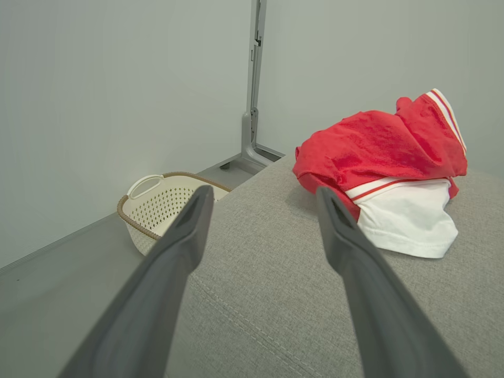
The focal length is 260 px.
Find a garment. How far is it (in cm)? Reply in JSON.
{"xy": [388, 158], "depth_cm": 30.0}
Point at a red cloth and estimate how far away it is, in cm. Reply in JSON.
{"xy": [405, 145], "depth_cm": 29.1}
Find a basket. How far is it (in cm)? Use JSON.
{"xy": [148, 210], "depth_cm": 70.4}
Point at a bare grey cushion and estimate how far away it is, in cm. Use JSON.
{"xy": [502, 294], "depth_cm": 22.8}
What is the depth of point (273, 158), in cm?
113.6
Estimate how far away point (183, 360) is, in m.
0.220
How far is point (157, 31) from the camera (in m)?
0.584
